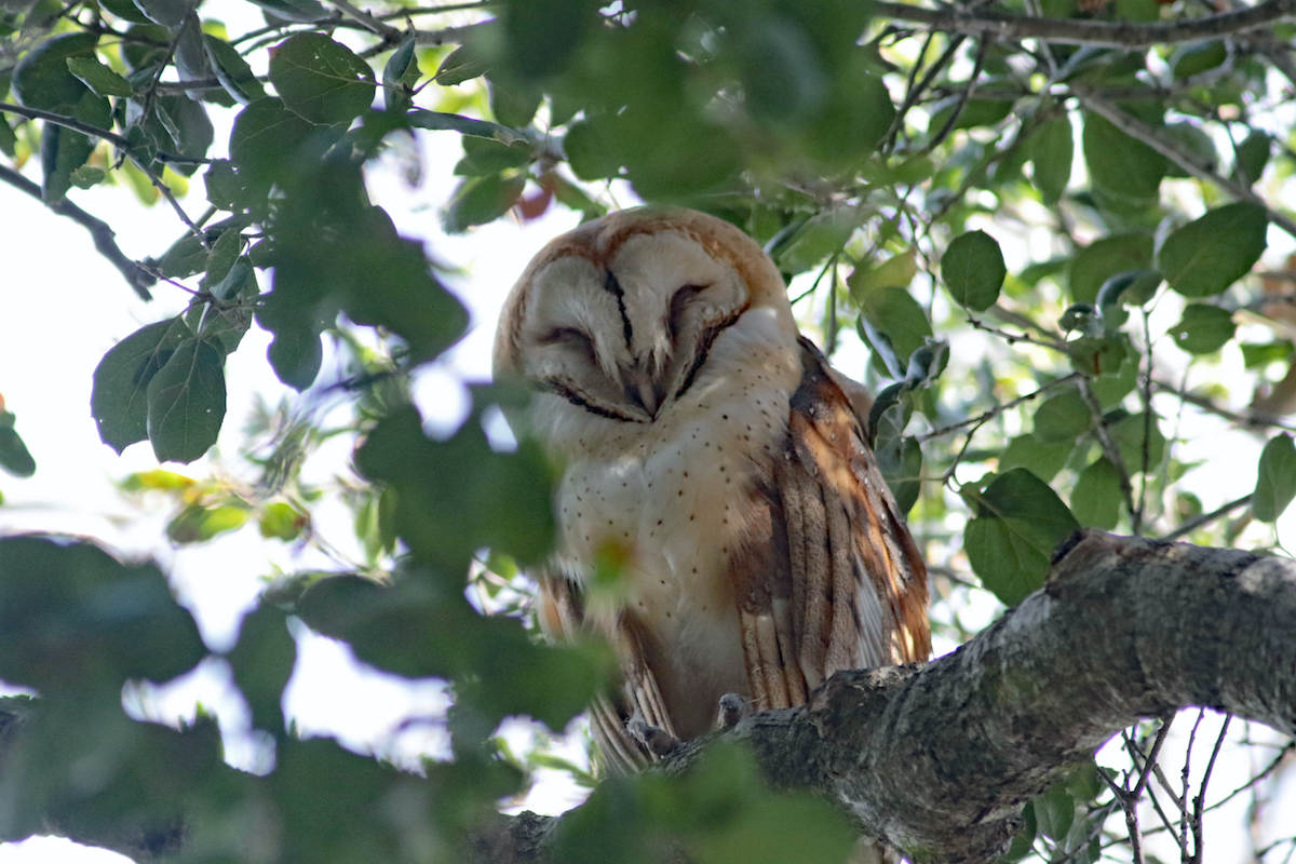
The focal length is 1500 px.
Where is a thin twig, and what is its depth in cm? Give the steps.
Pixel: (999, 408)
Endpoints: (920, 441), (1082, 374)
Span in the image = sqrt((1082 - 920)^2 + (441 - 374)^2) = 175 px
Actual span: about 9.1 cm
Depth = focal length * actual span / span in the image = 1500 * 9.1 / 175 = 78.0 cm
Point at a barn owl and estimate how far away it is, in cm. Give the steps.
Pixel: (701, 480)
Endpoints: (608, 215), (786, 705)
Span in the image = sqrt((786 - 608)^2 + (705 - 215)^2) = 521 px
Actual span: about 27.5 cm
Depth = focal length * actual span / span in the image = 1500 * 27.5 / 521 = 79.2 cm
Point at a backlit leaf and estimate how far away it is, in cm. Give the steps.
Pixel: (1016, 534)
Endpoints: (1000, 599), (1030, 473)
Span in the image = sqrt((1030 - 1000)^2 + (599 - 473)^2) = 130 px
Actual span: about 6.6 cm
Depth = focal length * actual span / span in the image = 1500 * 6.6 / 130 = 76.2 cm
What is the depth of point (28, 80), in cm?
62.7
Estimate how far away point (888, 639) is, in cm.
77.9
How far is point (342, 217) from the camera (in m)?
0.37
